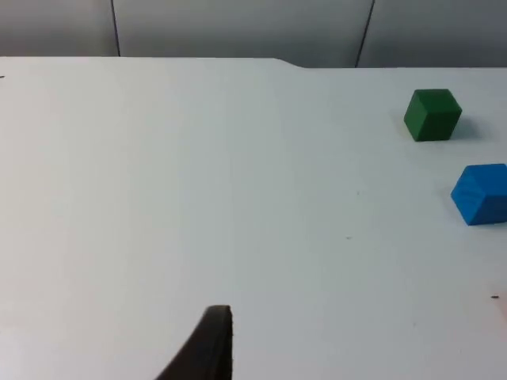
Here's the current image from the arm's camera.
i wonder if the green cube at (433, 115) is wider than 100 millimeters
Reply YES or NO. NO
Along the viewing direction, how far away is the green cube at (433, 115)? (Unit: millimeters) Approximately 636 millimeters
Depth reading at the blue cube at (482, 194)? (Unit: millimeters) Approximately 539 millimeters
